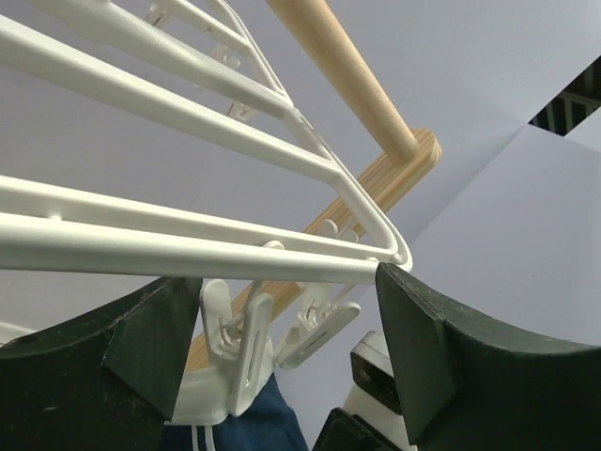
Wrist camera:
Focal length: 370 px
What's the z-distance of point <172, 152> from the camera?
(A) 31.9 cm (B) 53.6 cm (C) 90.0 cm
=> (B)
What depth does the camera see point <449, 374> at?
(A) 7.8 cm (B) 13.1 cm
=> (A)
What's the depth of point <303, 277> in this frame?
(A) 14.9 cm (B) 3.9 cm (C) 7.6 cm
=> (A)
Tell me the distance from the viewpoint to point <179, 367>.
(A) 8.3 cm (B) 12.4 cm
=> (B)
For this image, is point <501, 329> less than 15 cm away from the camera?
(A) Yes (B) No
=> (A)
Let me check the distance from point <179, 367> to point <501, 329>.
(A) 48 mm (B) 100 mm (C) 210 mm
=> (B)
